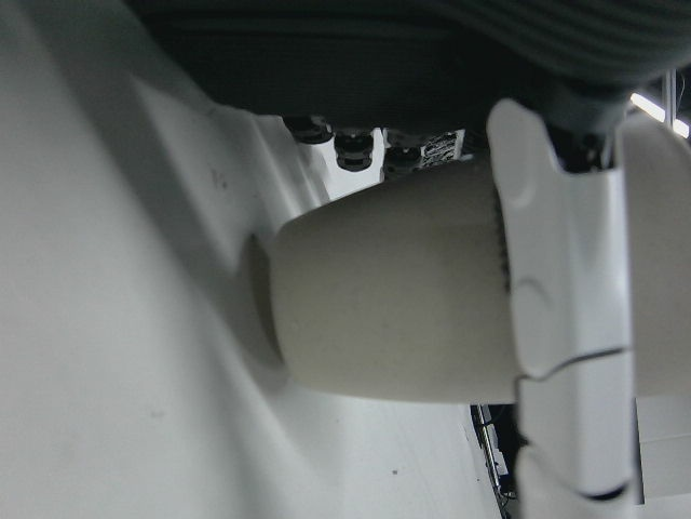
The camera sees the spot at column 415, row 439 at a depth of 33.6 cm.
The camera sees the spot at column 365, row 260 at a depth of 11.6 cm.
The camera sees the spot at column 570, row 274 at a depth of 7.8 cm.
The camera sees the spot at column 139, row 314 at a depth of 10.0 cm.
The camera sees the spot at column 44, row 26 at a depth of 9.4 cm.
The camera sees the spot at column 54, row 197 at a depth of 8.6 cm.
